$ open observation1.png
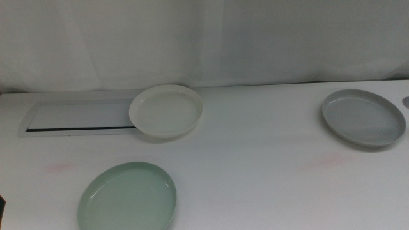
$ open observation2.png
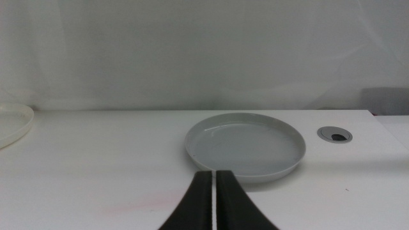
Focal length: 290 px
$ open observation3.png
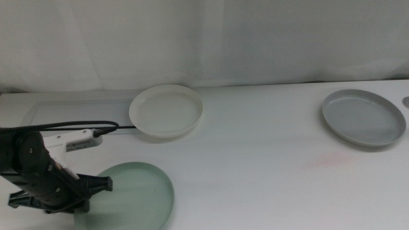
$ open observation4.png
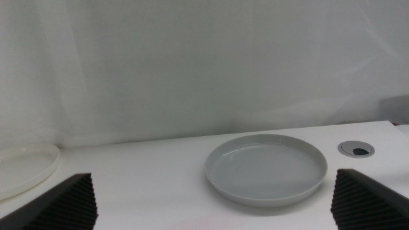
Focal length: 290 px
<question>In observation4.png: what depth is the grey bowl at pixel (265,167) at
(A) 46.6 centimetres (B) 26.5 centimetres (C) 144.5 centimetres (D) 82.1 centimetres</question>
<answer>(A)</answer>
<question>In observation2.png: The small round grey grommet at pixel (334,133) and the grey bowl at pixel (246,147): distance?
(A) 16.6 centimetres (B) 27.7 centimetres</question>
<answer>(A)</answer>
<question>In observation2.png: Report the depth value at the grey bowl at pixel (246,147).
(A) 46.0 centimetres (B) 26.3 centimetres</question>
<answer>(A)</answer>
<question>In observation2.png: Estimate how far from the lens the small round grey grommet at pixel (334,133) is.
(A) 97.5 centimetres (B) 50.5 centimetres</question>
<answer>(B)</answer>
